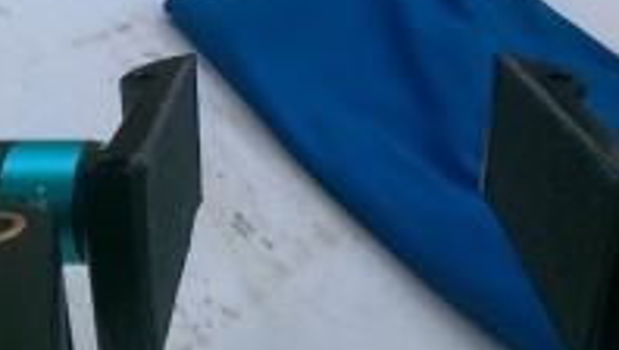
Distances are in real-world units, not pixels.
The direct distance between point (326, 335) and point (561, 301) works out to 117 mm.
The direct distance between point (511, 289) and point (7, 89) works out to 179 mm.
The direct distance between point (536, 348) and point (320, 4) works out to 164 mm.
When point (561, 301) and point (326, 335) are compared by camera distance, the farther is point (326, 335).
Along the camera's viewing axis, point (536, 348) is 211 mm out.
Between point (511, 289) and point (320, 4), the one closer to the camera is point (511, 289).
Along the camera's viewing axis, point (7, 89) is 223 mm out.
